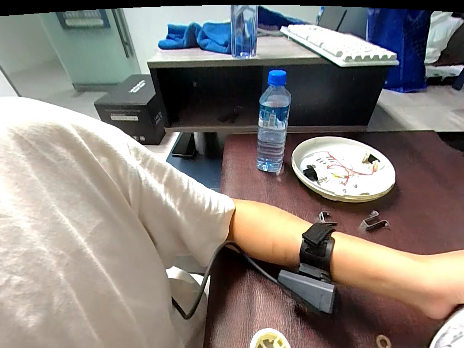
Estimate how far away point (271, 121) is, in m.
0.443
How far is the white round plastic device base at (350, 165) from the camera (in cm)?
49.0
